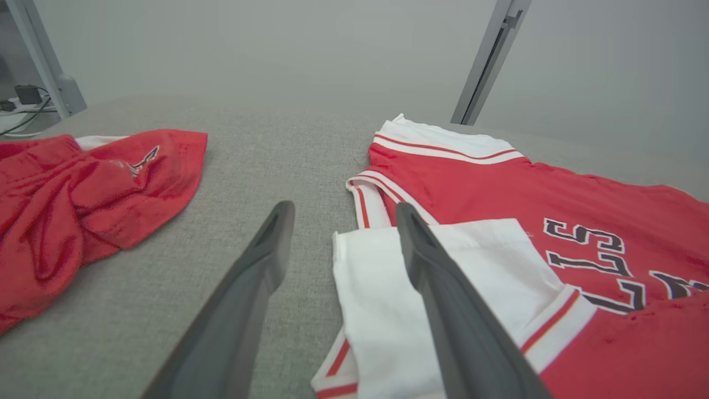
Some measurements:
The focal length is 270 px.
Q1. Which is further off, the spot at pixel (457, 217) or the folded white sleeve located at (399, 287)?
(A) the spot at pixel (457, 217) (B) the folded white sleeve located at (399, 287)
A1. (A) the spot at pixel (457, 217)

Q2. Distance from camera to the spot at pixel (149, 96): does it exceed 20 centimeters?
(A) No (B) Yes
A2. (B) Yes

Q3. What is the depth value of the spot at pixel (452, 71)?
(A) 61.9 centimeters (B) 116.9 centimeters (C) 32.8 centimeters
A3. (A) 61.9 centimeters

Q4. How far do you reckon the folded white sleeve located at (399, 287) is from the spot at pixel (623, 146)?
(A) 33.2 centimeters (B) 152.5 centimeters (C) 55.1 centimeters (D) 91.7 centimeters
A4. (D) 91.7 centimeters

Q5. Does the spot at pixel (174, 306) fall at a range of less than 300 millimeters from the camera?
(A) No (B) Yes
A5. (B) Yes

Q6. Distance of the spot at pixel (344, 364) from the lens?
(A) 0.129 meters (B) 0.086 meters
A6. (A) 0.129 meters

